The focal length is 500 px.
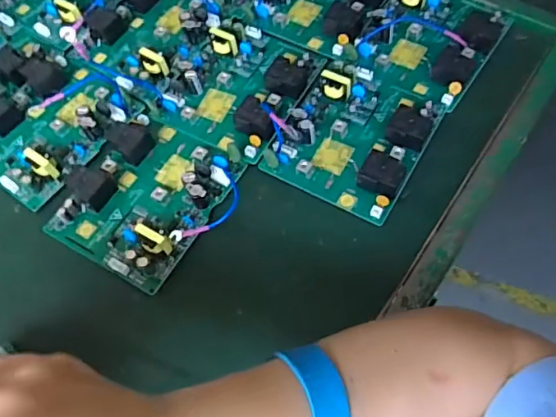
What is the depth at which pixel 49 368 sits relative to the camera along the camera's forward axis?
0.654 feet

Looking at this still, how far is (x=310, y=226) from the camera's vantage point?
1.282 feet

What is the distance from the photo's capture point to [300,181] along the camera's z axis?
0.407 meters

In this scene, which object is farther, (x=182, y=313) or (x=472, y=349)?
(x=182, y=313)

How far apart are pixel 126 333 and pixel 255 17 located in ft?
1.045

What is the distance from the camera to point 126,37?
50.2cm

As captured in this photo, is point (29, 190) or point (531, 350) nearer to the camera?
point (531, 350)

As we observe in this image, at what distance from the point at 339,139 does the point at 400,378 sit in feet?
0.756

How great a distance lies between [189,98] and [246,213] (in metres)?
0.131

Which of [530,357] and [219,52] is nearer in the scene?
[530,357]

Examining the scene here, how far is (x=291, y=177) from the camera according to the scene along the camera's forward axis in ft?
1.342

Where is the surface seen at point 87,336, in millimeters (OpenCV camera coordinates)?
(-136, 92, 363)

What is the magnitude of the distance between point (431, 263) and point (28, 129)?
14.47 inches

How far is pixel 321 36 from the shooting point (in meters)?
0.471

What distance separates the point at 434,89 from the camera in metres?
0.427

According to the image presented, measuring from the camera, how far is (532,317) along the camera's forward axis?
1.240 meters

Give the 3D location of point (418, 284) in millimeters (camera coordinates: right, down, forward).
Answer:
(101, 54, 351)

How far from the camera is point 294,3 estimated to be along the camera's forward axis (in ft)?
1.633

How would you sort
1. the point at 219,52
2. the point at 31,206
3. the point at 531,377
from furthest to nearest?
the point at 219,52 → the point at 31,206 → the point at 531,377

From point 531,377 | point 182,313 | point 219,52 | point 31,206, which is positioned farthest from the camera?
point 219,52

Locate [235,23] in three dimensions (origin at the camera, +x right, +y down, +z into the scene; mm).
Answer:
(-40, -176, 474)

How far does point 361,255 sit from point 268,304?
7.9 cm

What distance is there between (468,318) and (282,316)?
143 millimetres
